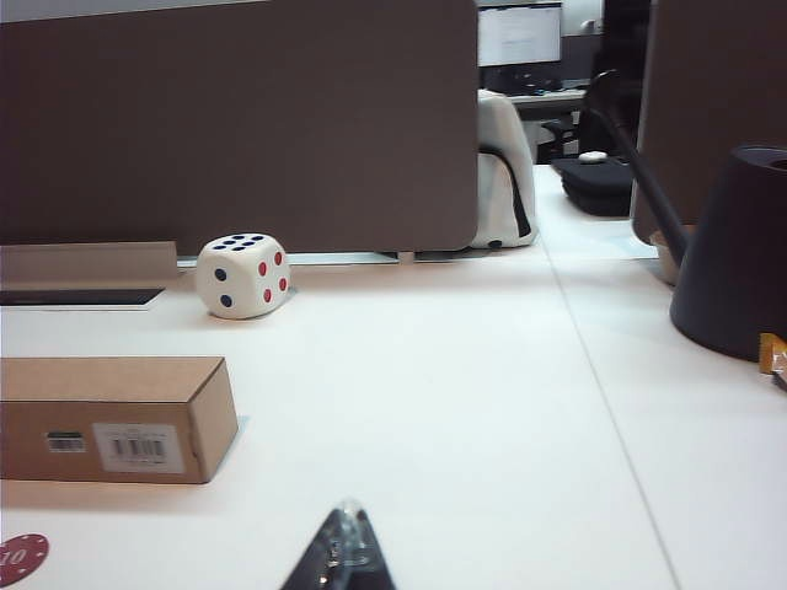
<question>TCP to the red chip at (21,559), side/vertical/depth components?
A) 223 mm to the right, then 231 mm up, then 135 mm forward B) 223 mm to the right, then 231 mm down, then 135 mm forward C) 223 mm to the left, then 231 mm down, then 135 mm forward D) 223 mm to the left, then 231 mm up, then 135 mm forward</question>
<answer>C</answer>
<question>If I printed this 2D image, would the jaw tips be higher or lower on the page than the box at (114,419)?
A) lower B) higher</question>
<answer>A</answer>
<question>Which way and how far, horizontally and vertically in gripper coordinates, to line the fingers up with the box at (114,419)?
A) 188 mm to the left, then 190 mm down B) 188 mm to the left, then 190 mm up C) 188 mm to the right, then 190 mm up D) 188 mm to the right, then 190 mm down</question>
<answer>A</answer>
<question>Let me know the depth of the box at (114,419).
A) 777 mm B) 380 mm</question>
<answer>B</answer>
